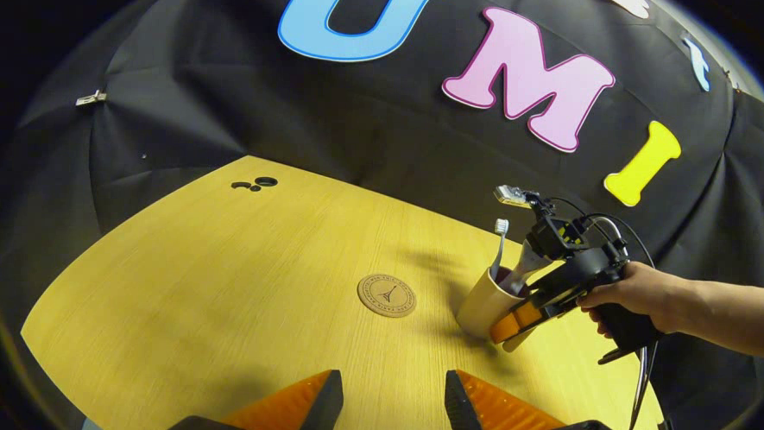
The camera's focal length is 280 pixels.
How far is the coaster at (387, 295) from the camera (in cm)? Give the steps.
Physical size ≈ 8.9 cm
Edge pixels: (357, 285), (414, 304)
Size in the image = √((414 - 357)² + (304 - 285)²) = 60 px
Distance = focal length · physical size / size in the image = 280 · 8.9 / 60 = 41.5 cm
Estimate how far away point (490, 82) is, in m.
0.445
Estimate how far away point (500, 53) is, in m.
0.391
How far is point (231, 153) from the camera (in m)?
0.584
